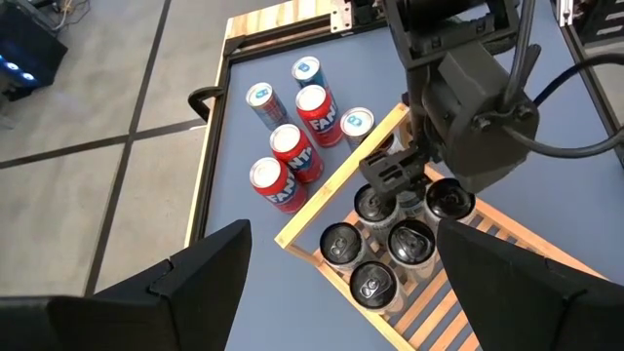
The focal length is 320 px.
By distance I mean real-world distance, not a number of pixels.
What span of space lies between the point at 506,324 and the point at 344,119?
0.428 m

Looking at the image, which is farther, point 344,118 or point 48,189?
point 48,189

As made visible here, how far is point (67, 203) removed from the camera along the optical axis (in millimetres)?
2024

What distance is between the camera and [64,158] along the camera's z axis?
2262 mm

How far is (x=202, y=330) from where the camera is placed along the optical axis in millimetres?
72

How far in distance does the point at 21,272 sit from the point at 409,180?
2.443 meters

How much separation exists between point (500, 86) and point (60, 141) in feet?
9.819

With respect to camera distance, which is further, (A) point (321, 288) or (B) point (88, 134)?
(B) point (88, 134)

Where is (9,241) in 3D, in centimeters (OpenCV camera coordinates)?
(-197.0, 40.0, 201.7)

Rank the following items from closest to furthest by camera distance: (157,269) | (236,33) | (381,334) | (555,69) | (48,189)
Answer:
(157,269)
(381,334)
(555,69)
(236,33)
(48,189)

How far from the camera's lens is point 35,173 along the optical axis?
2.290 meters

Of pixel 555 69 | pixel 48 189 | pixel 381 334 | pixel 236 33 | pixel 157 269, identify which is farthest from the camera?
pixel 48 189

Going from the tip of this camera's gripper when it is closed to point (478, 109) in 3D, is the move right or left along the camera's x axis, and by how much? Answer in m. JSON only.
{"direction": "right", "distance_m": 0.092}

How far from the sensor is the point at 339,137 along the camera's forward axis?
2.119ft

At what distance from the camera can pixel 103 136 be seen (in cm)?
222.5

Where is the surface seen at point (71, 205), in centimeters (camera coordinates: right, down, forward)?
(-155.7, 16.6, 200.1)

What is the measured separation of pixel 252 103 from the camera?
590 millimetres

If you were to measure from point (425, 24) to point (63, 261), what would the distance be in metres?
2.261

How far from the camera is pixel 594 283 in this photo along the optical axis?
0.205 ft

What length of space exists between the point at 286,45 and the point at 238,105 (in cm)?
20.8

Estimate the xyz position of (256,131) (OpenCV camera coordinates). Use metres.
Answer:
(-0.135, -0.113, 0.741)

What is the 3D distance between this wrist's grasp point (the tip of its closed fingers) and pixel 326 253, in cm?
28.7

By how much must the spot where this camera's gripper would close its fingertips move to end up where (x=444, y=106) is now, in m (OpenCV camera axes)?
(0.082, -0.071, 0.115)

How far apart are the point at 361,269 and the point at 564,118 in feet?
1.469

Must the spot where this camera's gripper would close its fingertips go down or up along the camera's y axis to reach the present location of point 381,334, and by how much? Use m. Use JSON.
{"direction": "down", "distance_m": 0.212}

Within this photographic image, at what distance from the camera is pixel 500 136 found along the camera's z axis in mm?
207
